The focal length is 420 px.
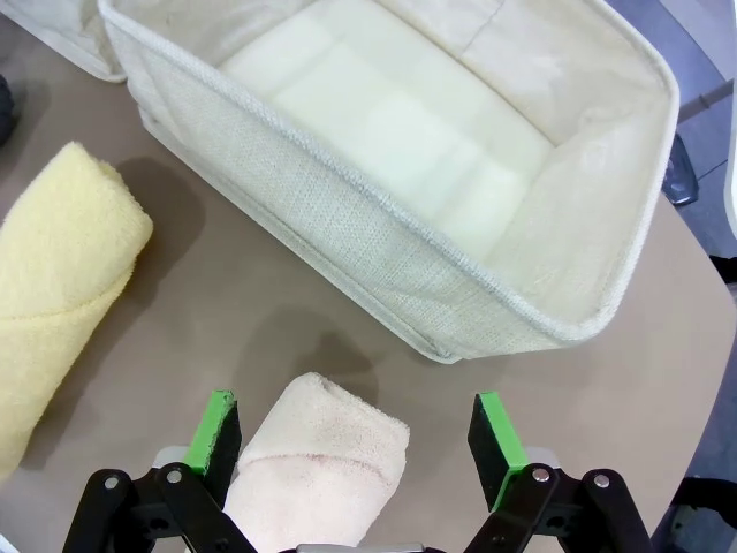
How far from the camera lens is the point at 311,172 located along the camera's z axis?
0.473 ft

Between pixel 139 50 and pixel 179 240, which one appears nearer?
pixel 139 50

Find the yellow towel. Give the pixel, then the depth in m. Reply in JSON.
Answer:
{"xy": [58, 289], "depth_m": 0.165}

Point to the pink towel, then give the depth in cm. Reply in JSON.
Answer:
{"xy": [324, 467], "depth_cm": 17.4}

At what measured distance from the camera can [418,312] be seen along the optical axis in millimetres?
205

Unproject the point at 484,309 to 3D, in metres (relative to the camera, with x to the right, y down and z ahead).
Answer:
(0.045, 0.010, 0.158)

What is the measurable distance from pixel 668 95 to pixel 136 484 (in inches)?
12.48

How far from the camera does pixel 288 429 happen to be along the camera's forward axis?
0.604 feet

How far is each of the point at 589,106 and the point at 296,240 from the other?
0.223 metres

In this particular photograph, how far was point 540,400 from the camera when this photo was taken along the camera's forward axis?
27.6 cm

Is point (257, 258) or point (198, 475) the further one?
point (257, 258)

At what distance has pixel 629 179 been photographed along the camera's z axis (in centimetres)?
18.6

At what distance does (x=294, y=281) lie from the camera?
252 millimetres

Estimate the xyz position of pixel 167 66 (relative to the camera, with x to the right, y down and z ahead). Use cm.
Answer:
(-8.1, -8.7, 13.8)

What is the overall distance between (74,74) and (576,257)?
1.188 ft

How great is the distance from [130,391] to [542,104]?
0.349 metres

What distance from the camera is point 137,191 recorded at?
0.237 meters

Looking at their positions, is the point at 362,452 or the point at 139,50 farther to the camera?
the point at 362,452

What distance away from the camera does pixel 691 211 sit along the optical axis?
1.270m
